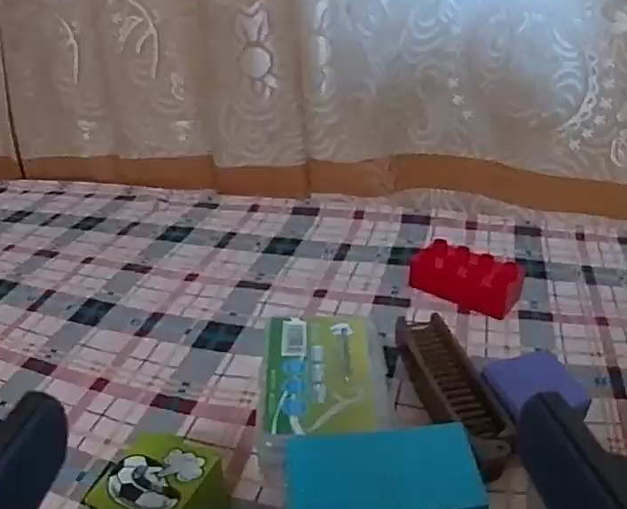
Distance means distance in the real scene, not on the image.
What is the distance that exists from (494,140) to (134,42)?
11.98 inches

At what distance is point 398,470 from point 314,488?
1.10 inches

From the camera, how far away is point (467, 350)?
26.8 centimetres

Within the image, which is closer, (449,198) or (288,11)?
(288,11)

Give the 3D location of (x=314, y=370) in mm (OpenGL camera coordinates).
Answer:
(1, -47, -216)

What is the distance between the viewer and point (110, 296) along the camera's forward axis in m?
0.316

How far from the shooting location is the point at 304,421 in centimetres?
19.2

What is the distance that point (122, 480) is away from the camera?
0.160m

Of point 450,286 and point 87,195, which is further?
point 87,195

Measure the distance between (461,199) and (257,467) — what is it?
0.289m

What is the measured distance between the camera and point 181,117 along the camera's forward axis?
0.441 m

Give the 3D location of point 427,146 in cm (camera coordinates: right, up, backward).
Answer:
(9.1, 8.5, -41.9)

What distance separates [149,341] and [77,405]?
0.057 meters

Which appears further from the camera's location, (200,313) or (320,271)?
(320,271)

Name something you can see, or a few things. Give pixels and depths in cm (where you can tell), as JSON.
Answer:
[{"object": "green-labelled clear case", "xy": [324, 379]}, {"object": "blue brick", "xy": [384, 494], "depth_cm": 15.7}, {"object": "purple block", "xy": [535, 379], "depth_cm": 21.8}, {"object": "red brick", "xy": [466, 275], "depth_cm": 30.0}, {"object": "green football cube", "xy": [158, 491], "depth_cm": 15.7}, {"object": "brown comb", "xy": [453, 389], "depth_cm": 22.4}]

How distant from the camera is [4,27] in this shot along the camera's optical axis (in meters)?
0.421

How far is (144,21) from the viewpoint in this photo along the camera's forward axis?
401 millimetres

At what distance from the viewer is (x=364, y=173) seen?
16.69 inches
